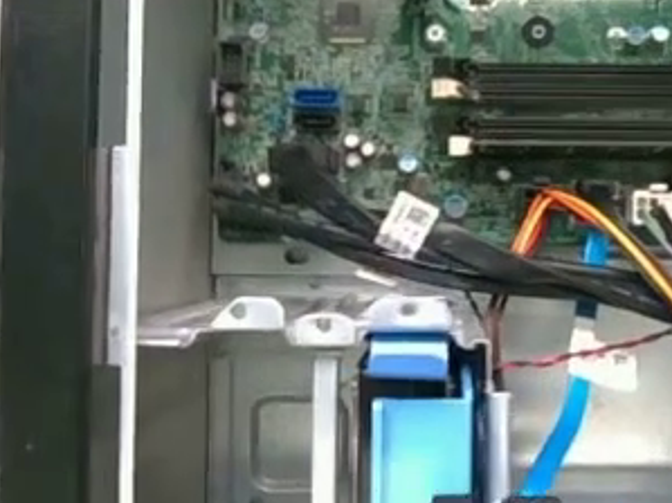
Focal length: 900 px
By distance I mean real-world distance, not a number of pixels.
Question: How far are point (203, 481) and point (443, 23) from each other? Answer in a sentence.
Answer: Measured point to point, point (203, 481) and point (443, 23) are 192 mm apart.

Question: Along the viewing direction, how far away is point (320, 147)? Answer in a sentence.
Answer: Point (320, 147) has a depth from the camera of 322 mm.

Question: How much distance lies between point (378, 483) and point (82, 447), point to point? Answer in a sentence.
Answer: Going straight from point (378, 483) to point (82, 447) covers 60 mm.

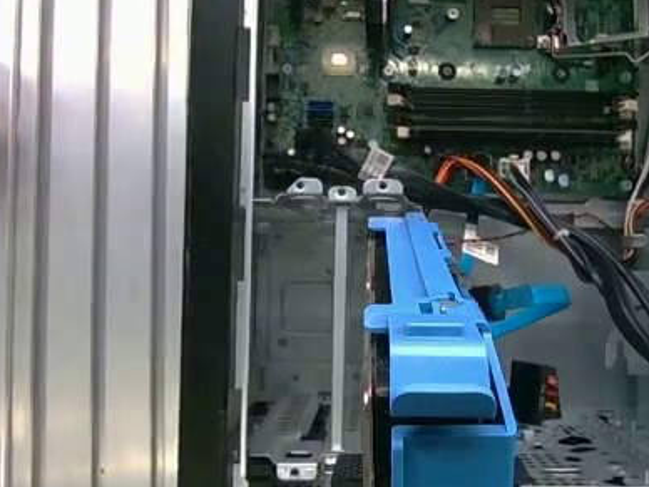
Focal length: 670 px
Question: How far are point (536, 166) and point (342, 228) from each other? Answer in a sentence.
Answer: Measured point to point, point (536, 166) and point (342, 228) are 185 mm apart.

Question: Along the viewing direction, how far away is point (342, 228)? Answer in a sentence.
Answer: Point (342, 228) has a depth from the camera of 294 mm.

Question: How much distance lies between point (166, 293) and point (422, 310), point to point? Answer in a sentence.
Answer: Going straight from point (166, 293) to point (422, 310) covers 353 mm.

